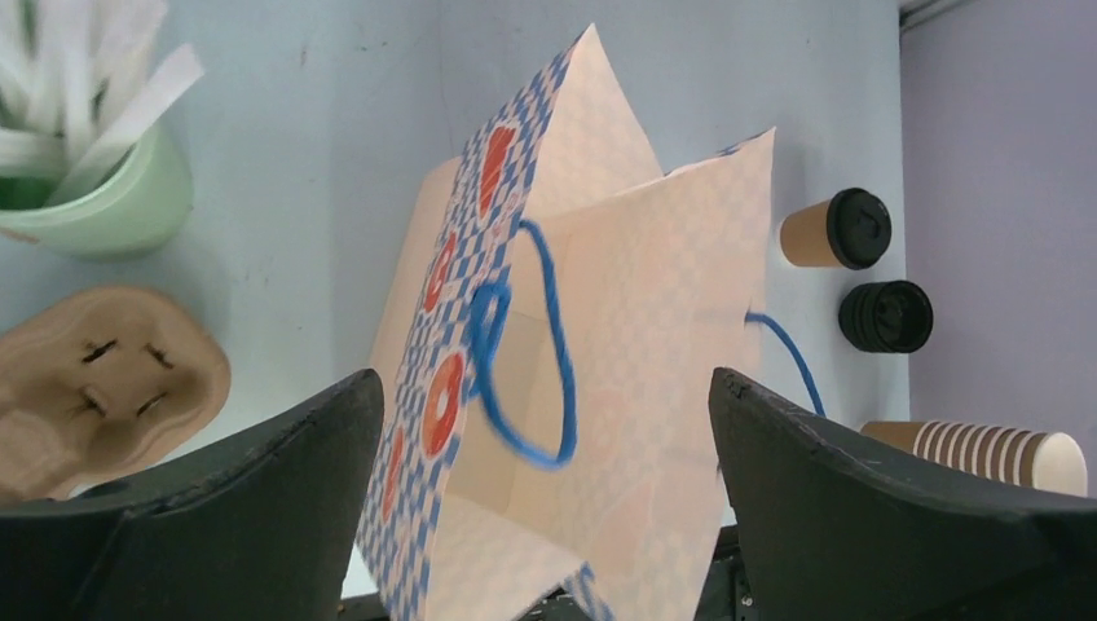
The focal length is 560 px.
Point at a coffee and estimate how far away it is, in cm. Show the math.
Pixel: (836, 236)
Edge pixels: (821, 202), (853, 268)
Span in pixels = sqrt((853 - 821)^2 + (268 - 202)^2) = 73 px
True span ≈ 7.9 cm
Distance from the camera = focal length * true span / span in pixels = 560 * 7.9 / 73 = 60.6 cm
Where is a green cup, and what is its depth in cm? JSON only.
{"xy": [108, 227], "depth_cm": 30.0}
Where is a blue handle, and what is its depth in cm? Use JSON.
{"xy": [493, 291], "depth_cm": 21.6}
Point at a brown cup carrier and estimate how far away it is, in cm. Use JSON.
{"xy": [115, 375], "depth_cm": 35.7}
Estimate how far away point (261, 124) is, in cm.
42.9
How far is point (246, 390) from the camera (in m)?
0.42
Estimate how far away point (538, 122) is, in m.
0.25
